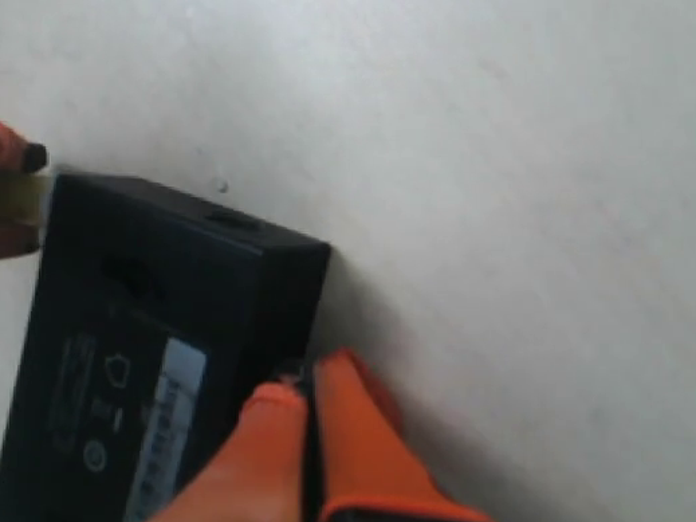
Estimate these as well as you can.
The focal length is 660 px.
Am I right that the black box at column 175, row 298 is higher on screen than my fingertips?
Yes.

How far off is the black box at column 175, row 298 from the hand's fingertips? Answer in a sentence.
Measured at the fingertips, my distance to the black box is 32mm.

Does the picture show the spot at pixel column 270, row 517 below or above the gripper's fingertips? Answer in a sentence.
In the picture, the spot at pixel column 270, row 517 is below the gripper's fingertips.

